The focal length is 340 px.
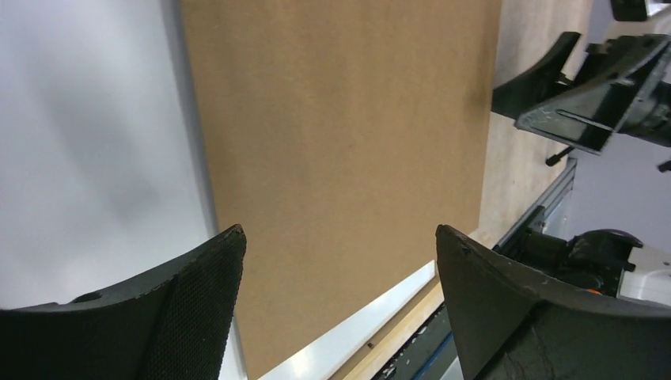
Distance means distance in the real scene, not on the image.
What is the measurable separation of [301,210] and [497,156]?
1.076ft

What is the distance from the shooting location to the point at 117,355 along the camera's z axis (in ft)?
0.204

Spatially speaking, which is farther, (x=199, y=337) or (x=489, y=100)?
(x=489, y=100)

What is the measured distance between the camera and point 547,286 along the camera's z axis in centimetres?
8.2

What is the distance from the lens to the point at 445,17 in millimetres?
284

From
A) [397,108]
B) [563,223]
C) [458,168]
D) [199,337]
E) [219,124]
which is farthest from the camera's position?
[563,223]

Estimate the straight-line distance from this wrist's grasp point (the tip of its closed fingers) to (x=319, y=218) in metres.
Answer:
0.089

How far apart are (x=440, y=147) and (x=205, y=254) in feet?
0.855

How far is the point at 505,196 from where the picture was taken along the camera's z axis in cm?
50.2

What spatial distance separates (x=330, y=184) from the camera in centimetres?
23.7

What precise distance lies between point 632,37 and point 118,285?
416 millimetres

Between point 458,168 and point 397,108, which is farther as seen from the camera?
point 458,168

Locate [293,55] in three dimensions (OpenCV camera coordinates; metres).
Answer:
(-0.027, -0.076, 0.193)

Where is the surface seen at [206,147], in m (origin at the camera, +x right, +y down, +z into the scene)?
(-0.067, -0.021, 0.169)

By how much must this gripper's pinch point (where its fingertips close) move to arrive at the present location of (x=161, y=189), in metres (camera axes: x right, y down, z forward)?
(-0.088, -0.020, 0.016)

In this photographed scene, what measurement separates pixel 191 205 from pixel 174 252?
0.026 meters

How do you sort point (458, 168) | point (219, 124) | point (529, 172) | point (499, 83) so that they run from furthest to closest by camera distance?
point (529, 172) → point (499, 83) → point (458, 168) → point (219, 124)

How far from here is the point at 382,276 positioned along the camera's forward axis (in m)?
0.309

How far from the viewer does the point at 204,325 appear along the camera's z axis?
0.103 m

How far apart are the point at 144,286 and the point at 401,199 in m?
0.241

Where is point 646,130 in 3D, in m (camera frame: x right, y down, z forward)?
(0.298, -0.058, 0.330)

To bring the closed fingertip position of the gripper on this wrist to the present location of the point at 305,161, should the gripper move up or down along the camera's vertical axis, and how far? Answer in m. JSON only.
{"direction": "up", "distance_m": 0.038}

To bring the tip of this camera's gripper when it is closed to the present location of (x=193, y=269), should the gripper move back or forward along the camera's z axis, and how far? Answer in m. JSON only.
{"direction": "back", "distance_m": 0.054}

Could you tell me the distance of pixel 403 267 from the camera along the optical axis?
33.2 cm

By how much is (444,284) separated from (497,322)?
4.3cm

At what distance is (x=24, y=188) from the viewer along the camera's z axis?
0.131 metres

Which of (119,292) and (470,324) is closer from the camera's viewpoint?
(119,292)
